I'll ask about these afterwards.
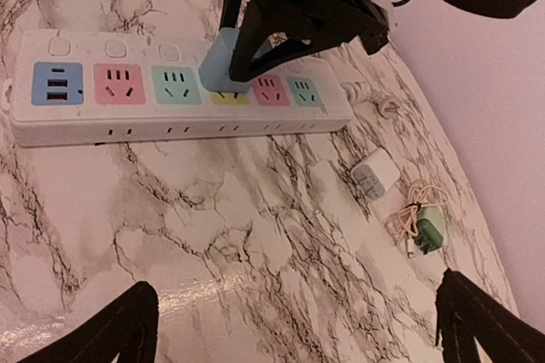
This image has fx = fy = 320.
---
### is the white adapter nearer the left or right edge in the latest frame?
Right.

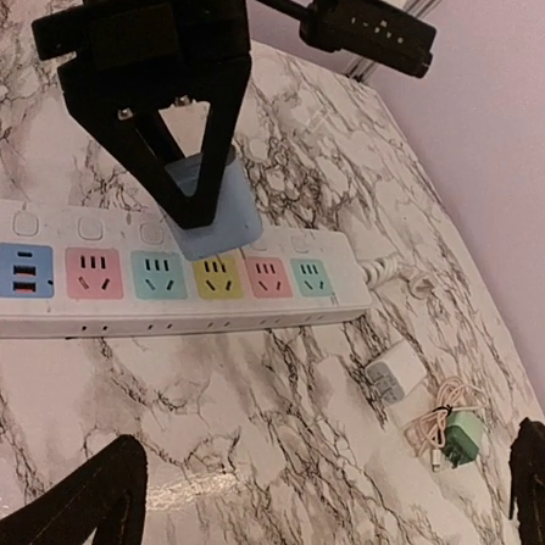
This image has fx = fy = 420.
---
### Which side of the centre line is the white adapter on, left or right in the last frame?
Right.

